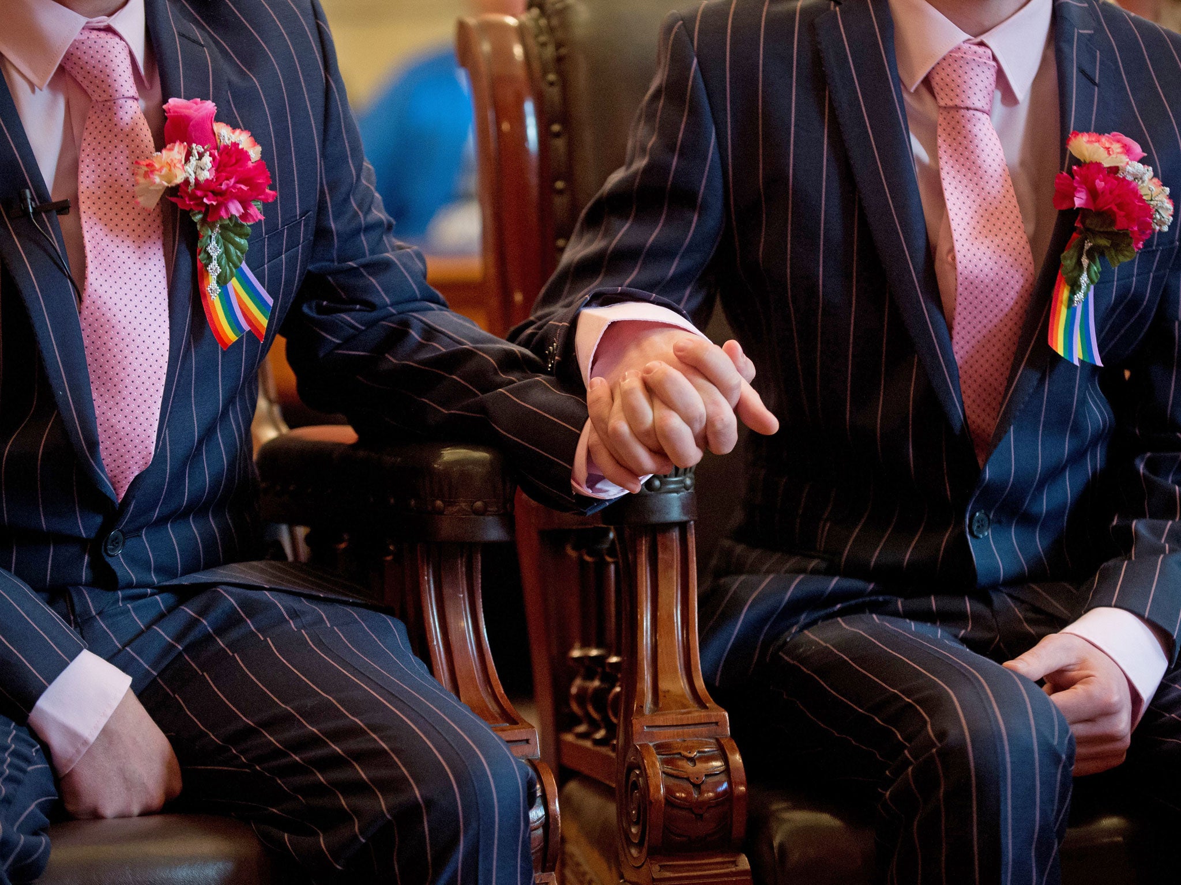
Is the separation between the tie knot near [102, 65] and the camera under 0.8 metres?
no
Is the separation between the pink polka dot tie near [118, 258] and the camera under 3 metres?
yes
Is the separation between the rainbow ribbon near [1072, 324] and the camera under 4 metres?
yes
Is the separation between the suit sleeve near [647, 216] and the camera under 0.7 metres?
no
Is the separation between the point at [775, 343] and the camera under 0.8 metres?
no
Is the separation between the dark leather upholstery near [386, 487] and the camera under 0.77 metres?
no
